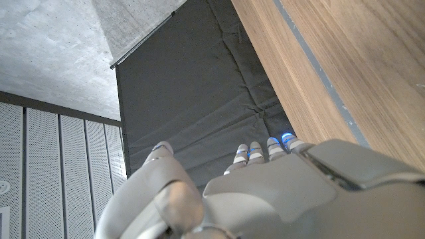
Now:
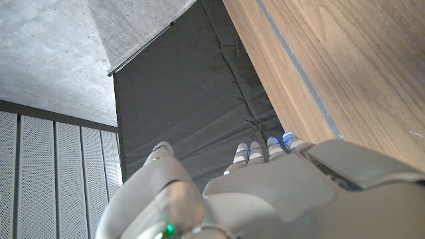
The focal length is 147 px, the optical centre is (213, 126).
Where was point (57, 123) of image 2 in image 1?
[62, 116]
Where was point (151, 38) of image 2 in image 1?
[153, 29]
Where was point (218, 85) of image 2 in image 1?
[220, 74]
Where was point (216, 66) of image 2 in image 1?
[218, 54]
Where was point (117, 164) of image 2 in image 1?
[121, 158]
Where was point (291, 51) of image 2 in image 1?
[294, 24]
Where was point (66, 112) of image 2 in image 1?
[70, 105]
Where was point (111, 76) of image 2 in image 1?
[113, 68]
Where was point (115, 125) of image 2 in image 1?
[119, 119]
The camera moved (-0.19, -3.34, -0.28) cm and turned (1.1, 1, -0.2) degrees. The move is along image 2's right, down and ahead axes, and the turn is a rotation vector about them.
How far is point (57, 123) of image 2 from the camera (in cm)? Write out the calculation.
Same point in image 1: (62, 116)
Lens distortion: small
Without the rotation = (62, 116) rotated by (-1.1, -1, 0.2) degrees = (57, 118)
Shift in y = 118 - 123 = -5 px, too small to triangulate
Depth ≈ 126.1 cm
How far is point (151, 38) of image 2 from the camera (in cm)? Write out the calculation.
Same point in image 1: (153, 29)
Lens distortion: small, but non-square pixels can throw off triangulation
Depth ≈ 97.2 cm
